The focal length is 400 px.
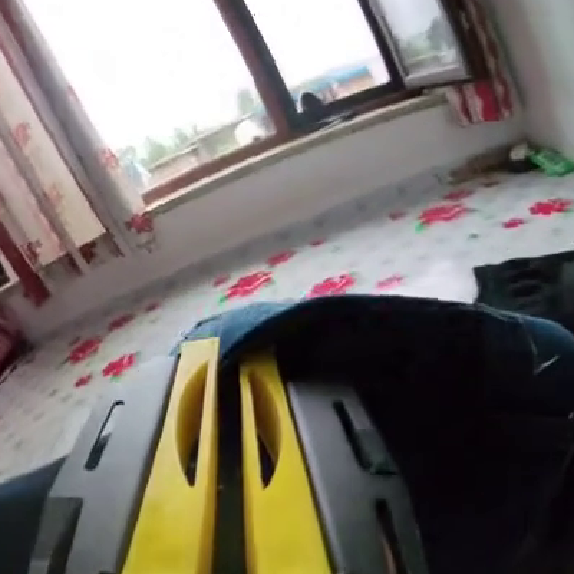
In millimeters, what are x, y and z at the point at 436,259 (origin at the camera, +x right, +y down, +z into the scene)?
(440, -89, 1162)

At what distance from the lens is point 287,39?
70.35 inches

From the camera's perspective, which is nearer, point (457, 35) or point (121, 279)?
point (457, 35)

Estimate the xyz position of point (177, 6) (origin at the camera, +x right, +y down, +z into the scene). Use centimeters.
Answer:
(-45.4, -135.8, 165.6)

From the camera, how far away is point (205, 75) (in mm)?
1792

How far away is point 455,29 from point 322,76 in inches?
31.90

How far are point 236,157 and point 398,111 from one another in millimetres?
756

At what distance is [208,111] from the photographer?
6.074 ft

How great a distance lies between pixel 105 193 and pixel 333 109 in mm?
1125

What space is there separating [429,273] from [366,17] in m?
1.361

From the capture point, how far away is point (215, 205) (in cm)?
173.3

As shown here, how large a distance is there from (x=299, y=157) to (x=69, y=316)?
1.348 m

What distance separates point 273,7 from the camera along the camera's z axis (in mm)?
1721

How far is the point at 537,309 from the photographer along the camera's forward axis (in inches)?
18.14

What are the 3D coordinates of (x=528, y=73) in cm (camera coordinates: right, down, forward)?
(99.8, -87.6, 140.1)

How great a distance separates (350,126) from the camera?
5.533 ft

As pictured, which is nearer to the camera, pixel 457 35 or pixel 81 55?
pixel 457 35

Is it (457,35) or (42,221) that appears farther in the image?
(42,221)

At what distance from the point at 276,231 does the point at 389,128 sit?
2.203 feet

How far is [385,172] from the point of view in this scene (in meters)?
1.757

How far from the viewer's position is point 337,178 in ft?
5.727
